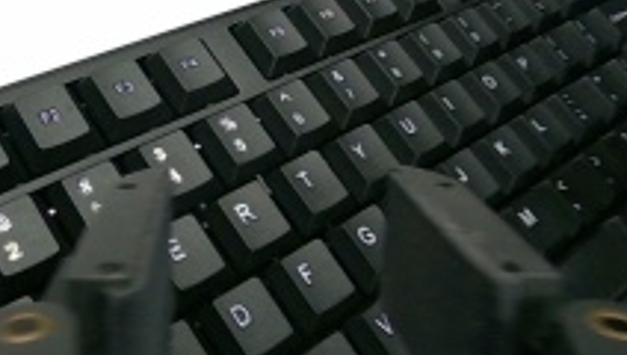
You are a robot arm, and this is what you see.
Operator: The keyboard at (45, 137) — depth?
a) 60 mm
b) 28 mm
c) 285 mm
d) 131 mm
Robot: d)
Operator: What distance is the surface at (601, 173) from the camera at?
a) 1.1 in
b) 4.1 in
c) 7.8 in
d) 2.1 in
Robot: c)
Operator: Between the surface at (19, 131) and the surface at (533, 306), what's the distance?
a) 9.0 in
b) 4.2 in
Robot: b)
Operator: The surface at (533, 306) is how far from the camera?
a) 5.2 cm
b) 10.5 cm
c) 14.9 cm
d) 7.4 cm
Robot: d)
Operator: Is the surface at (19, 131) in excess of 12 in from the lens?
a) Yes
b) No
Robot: b)
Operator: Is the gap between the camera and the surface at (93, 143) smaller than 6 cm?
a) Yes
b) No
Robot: b)
